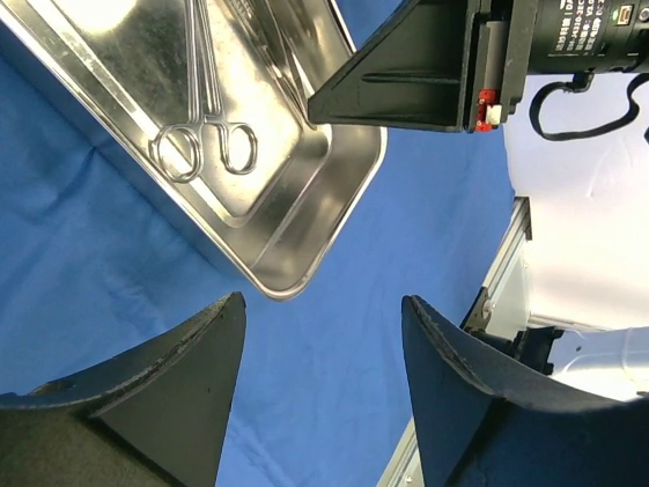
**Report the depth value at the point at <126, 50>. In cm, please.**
22.4 centimeters

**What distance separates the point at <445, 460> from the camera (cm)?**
8.8 centimeters

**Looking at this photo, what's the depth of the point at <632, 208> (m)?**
0.674 meters

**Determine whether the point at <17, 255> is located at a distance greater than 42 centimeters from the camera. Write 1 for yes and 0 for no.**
0

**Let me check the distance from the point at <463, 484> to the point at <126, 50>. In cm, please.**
23.3 centimeters

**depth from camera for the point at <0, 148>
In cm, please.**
18.9 centimeters

